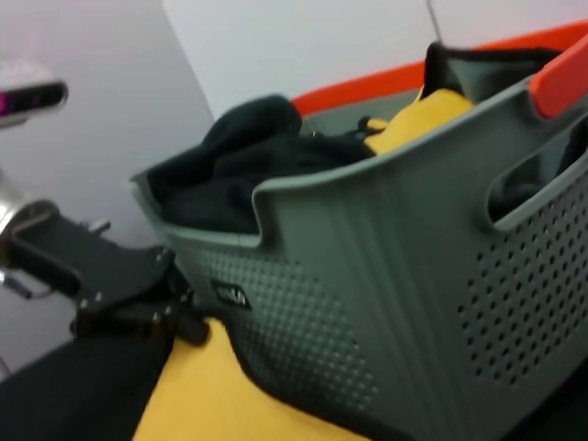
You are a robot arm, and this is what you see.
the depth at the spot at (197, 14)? 27.2 inches
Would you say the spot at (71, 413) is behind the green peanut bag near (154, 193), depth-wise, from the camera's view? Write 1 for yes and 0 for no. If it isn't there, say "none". none
